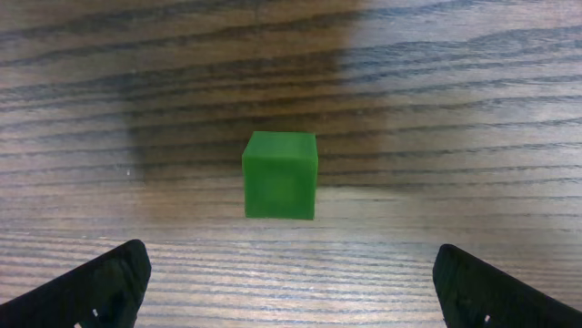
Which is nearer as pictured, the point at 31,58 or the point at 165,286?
the point at 31,58

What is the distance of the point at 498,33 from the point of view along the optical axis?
10.5 cm

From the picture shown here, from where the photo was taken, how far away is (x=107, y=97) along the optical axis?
11.9 cm

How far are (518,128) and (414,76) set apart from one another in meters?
0.05

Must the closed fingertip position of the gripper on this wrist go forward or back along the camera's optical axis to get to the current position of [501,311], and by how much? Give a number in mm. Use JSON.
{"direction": "back", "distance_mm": 33}

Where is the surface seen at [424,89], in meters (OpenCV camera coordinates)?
(0.051, -0.030, 0.114)

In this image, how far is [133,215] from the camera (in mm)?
143

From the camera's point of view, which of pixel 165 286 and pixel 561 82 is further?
pixel 165 286

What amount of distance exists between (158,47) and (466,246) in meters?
0.16

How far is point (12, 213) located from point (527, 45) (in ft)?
0.77

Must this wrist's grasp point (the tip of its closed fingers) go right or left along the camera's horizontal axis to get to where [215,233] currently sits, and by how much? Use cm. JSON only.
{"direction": "left", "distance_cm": 3.7}

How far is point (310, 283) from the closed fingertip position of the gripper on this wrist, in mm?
69

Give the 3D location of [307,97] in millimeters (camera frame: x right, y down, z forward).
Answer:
(7, -28, 117)

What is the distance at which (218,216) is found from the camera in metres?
0.14

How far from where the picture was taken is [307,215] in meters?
0.11

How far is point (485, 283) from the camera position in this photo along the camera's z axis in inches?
2.80

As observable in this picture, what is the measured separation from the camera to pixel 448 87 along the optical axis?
113 mm

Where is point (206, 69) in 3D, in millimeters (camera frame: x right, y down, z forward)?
(-32, -38, 114)

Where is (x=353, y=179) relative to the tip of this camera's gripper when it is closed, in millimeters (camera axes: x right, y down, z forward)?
(27, -24, 33)

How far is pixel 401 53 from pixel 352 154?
0.141 feet

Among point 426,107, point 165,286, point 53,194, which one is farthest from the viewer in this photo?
point 165,286

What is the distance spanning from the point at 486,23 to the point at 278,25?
0.07 m

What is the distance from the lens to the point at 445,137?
0.12 m

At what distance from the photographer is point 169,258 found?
0.15 metres

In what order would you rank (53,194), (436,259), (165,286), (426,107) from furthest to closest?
(165,286) > (53,194) > (426,107) > (436,259)

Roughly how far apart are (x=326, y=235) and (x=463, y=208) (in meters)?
0.06

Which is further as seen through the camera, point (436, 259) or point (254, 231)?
point (254, 231)
